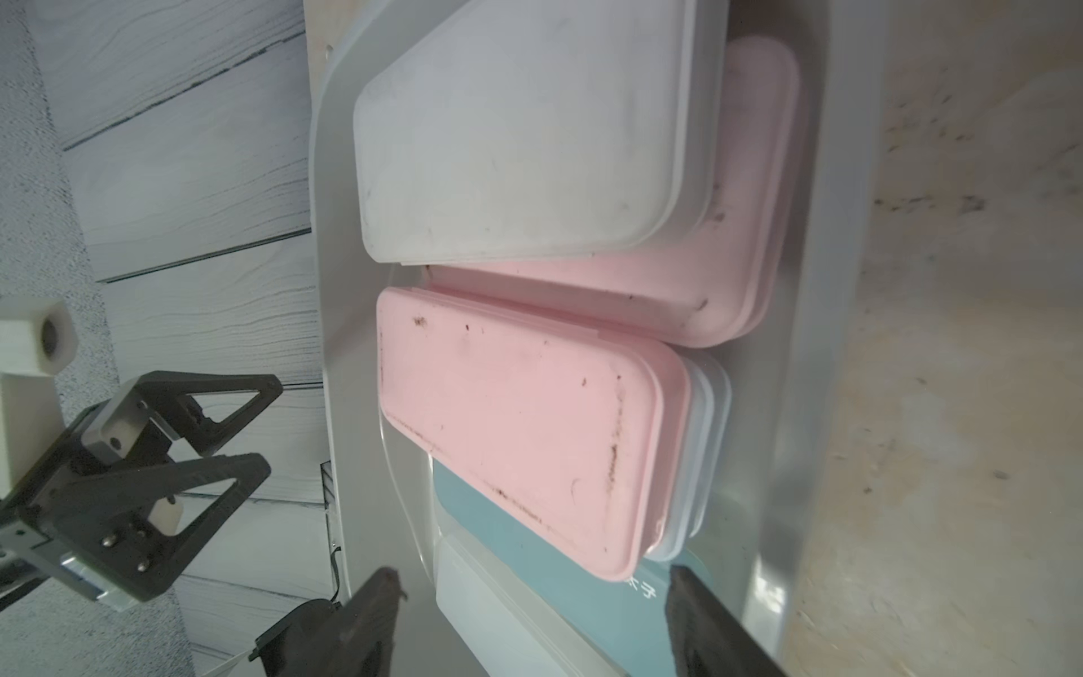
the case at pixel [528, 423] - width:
4 inches
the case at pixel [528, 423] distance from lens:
7 inches
